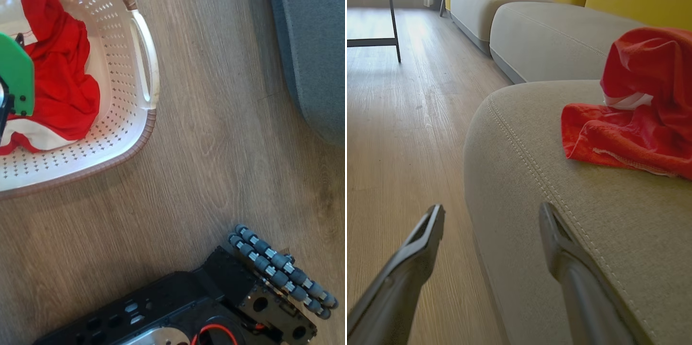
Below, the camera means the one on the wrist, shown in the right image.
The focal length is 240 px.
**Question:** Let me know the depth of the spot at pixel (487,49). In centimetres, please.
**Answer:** The camera is separated from the spot at pixel (487,49) by 154.8 centimetres.

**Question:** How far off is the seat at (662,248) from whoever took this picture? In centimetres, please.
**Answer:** From the lens, the seat at (662,248) is about 17.9 centimetres away.

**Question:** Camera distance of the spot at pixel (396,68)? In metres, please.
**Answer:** From the viewpoint of this photo, the spot at pixel (396,68) is 1.249 metres away.

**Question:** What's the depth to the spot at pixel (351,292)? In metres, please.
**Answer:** The z-distance from the camera to the spot at pixel (351,292) is 0.416 metres.

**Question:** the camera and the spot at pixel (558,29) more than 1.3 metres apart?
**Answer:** no

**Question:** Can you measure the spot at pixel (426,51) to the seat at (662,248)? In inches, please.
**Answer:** The estimated distance from the seat at (662,248) to the spot at pixel (426,51) is 69.9 inches.

